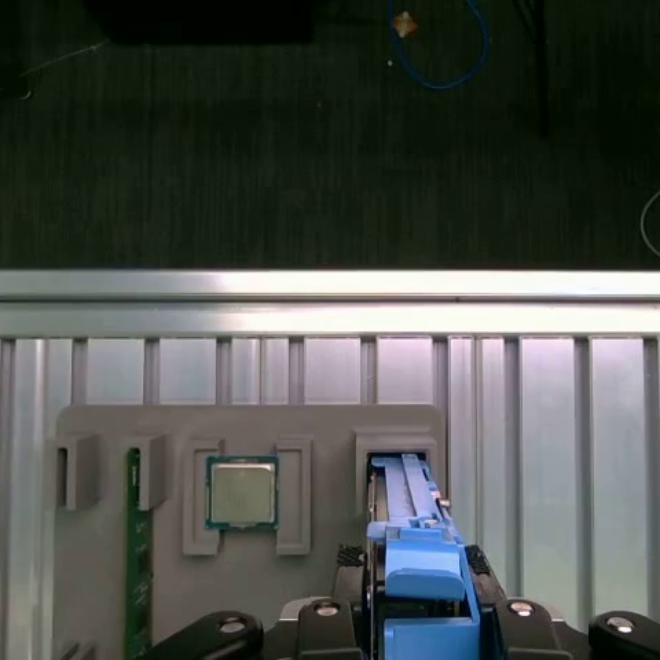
How wide does the processor chip measure in cm?

Around 3.6 centimeters, I'd say.

How much distance separates the camera from the green memory stick in cm?

Maybe 26.7 centimeters.

Which one's nearer, the disk or the holder block?

Closer: the disk

Estimate, in the real 3D scene, the distance from the holder block at (106, 428) to the disk at (407, 510). (Unit: cm)

About 18.6 centimeters apart.

